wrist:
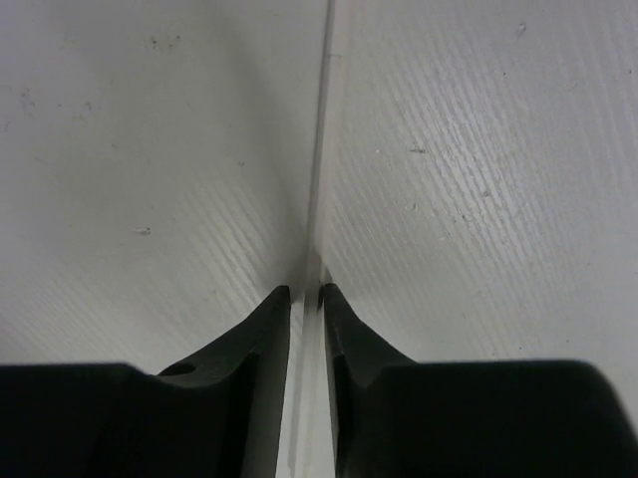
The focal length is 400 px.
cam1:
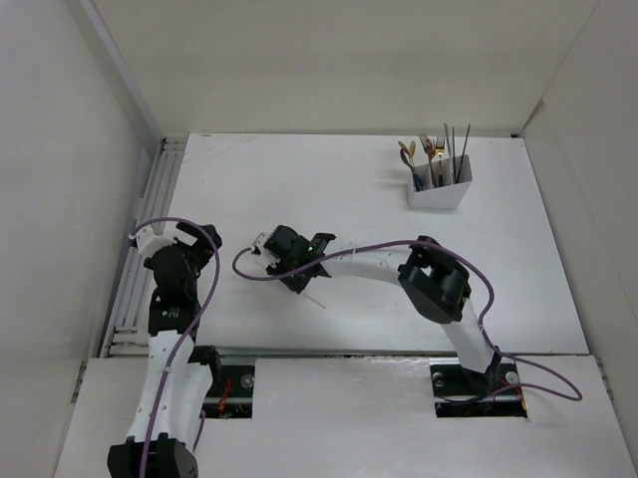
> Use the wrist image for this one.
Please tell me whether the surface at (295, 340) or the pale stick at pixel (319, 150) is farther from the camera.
surface at (295, 340)
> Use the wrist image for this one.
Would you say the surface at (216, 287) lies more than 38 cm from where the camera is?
No.
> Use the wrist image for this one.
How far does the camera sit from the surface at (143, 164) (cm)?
13.4
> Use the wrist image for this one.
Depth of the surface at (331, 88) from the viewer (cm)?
12.3
